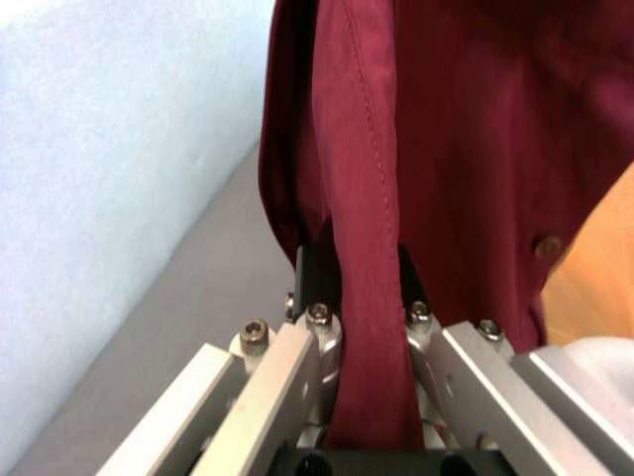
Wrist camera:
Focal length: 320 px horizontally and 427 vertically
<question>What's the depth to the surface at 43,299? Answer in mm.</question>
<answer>445</answer>
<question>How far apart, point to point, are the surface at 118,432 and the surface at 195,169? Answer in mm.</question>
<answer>363</answer>
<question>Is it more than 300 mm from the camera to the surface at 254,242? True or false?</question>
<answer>True.</answer>
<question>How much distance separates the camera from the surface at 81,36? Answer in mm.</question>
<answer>430</answer>
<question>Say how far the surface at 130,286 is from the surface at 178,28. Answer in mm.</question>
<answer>342</answer>
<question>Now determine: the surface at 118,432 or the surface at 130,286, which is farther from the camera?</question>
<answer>surface at 130,286</answer>
